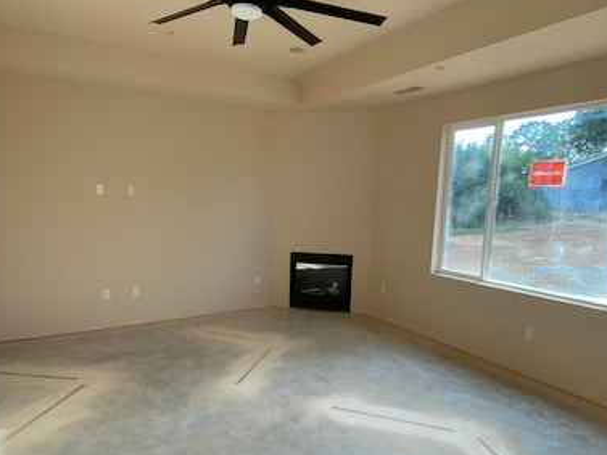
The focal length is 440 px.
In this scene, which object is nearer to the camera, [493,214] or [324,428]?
[324,428]

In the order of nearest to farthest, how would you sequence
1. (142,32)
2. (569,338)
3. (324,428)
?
1. (324,428)
2. (569,338)
3. (142,32)

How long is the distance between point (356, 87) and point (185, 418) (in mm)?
3423

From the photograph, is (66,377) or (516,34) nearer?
(516,34)

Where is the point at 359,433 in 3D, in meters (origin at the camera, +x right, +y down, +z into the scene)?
(0.38, 1.38, 2.78)

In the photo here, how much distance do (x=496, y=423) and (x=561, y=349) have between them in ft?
3.45

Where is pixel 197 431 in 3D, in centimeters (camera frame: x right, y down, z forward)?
(-70, 136, 279)

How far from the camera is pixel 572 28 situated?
2783mm

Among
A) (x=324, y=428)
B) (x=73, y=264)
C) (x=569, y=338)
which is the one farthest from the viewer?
(x=73, y=264)

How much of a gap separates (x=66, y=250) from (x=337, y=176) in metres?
3.32

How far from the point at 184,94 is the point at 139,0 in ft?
5.73

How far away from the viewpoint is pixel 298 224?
6.01m

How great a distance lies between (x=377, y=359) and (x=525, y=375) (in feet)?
4.35

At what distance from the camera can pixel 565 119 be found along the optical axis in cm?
373

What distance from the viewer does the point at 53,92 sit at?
469cm

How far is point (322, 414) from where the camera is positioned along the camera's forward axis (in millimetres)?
3039

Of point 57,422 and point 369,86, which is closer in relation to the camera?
point 57,422

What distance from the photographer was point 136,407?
3.12 meters

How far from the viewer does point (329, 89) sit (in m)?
4.95

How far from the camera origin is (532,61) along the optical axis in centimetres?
351

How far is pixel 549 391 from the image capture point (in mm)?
3447

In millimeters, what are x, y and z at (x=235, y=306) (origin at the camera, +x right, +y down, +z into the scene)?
(-912, 1094, 5878)

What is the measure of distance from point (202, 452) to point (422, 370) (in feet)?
7.00
